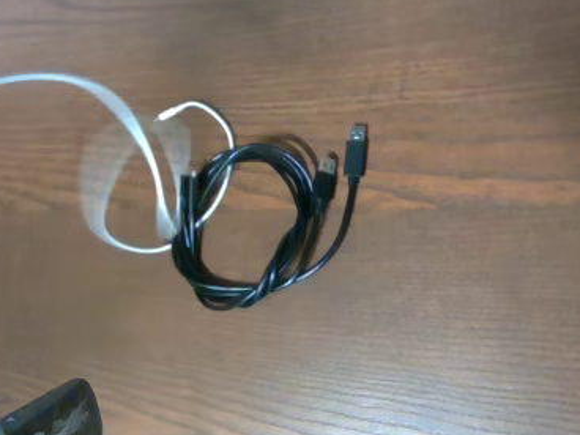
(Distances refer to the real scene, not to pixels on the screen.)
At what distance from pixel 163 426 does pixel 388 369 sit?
7.71 inches

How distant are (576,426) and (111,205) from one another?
0.415m

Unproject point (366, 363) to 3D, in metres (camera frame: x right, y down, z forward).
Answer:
(0.054, 0.103, 0.353)

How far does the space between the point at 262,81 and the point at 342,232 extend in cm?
15.3

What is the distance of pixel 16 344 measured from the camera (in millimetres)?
508

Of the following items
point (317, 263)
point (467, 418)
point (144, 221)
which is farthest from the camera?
point (144, 221)

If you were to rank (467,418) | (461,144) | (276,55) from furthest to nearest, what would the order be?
(276,55), (461,144), (467,418)

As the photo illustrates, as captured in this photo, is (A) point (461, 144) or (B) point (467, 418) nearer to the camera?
(B) point (467, 418)

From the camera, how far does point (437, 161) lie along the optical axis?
1.179 feet

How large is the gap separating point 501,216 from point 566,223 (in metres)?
0.040

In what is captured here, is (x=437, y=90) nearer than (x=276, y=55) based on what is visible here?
Yes

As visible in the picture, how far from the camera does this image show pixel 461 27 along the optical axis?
0.371m

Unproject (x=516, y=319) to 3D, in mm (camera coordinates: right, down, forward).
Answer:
(146, 65, 315)

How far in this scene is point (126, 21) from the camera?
20.77 inches

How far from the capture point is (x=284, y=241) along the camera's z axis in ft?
1.273

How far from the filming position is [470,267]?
0.334 m

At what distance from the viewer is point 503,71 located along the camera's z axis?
350 millimetres

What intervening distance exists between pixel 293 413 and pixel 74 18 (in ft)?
1.511

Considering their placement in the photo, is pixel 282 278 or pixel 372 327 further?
pixel 282 278

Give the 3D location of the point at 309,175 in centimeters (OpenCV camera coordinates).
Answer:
(1.6, -3.2, 40.0)

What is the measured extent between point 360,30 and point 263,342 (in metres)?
0.256

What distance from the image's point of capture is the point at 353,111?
39.6 cm

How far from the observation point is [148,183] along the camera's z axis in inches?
18.65
